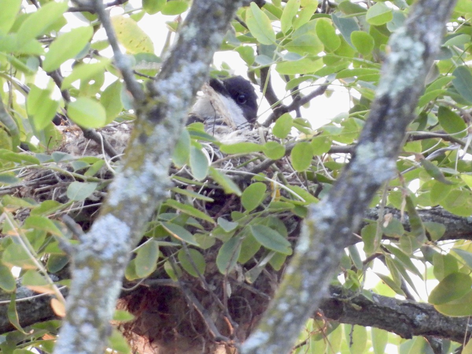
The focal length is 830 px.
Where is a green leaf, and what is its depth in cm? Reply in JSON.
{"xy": [66, 47], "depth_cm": 48.0}
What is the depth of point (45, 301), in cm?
64.7
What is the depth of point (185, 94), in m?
0.479
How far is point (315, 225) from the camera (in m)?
0.458
